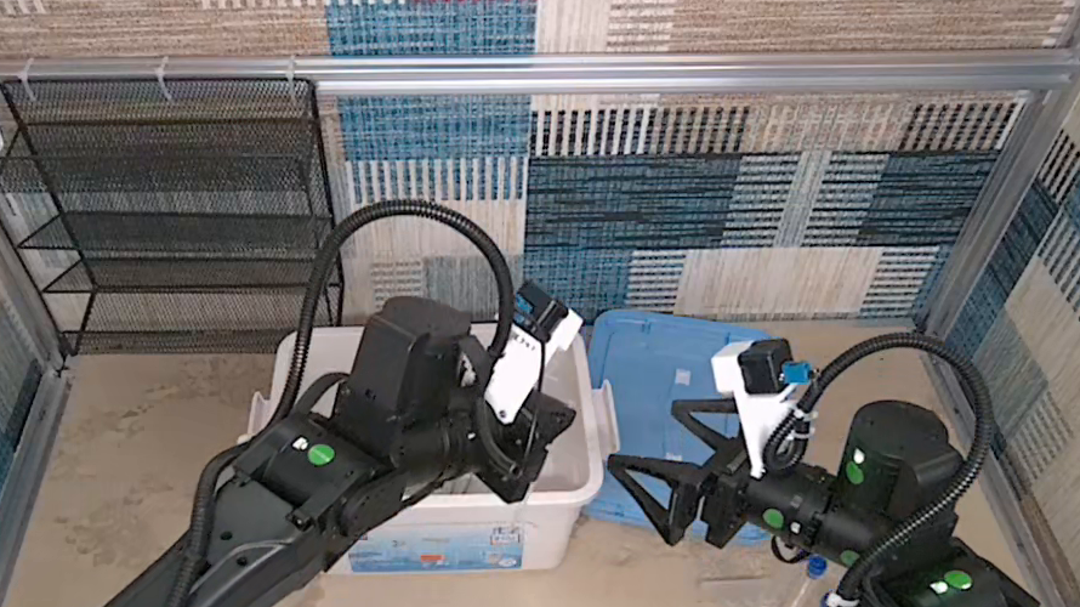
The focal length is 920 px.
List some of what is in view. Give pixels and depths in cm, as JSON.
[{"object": "black wire shelf rack", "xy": [137, 209], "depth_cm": 111.7}]
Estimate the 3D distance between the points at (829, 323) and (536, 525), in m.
0.629
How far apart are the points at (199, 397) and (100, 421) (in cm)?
12.2
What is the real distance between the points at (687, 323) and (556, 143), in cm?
33.5
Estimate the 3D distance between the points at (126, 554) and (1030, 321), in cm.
107.9
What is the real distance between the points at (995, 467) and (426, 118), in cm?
82.1
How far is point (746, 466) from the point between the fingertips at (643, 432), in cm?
10.5
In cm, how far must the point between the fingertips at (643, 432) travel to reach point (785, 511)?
13.4
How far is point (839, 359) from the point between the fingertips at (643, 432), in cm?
16.9
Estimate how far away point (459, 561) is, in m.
0.970
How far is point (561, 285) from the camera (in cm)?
122.9
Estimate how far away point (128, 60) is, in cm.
95.8
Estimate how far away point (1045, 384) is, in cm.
106.4
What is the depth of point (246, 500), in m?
0.517
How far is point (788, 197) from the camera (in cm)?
114.4
